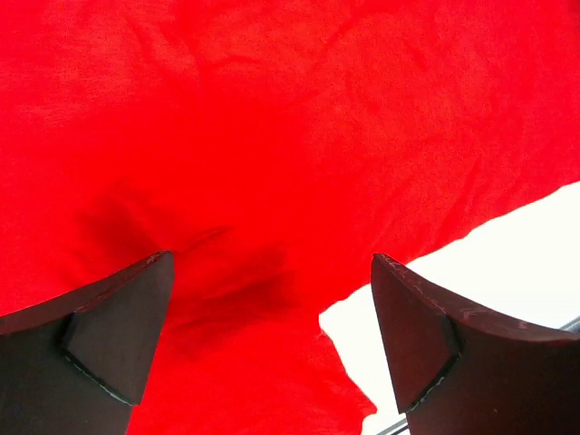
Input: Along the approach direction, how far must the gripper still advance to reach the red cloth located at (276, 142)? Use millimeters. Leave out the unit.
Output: 82
